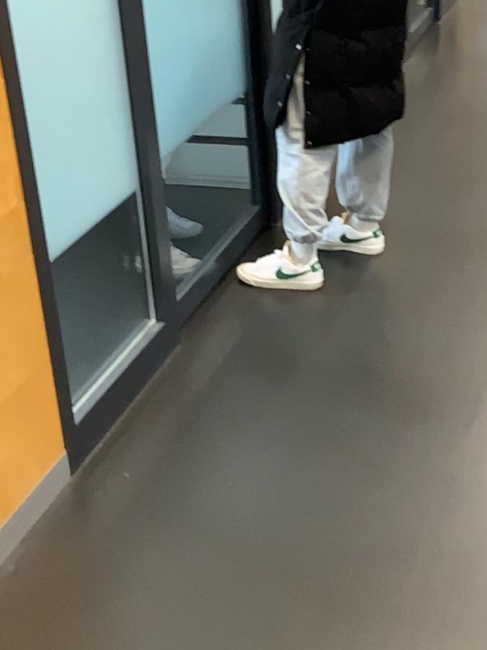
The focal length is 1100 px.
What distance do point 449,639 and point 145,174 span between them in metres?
1.39

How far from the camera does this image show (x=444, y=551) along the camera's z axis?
2271mm

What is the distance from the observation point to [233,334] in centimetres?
318

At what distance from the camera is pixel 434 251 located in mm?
3572

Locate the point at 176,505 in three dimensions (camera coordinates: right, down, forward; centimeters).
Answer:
(-15, 40, 248)

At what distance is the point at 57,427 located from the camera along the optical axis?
8.44 ft

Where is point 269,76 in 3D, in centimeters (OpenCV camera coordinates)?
(8, -77, 337)

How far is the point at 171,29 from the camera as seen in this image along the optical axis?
3.72 metres

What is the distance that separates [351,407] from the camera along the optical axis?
110 inches

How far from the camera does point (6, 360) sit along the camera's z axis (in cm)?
233

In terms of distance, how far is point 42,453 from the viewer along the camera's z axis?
2.51m

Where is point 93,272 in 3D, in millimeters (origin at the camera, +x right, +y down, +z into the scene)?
(-483, -171, 3575)

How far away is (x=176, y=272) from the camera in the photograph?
3.40 m
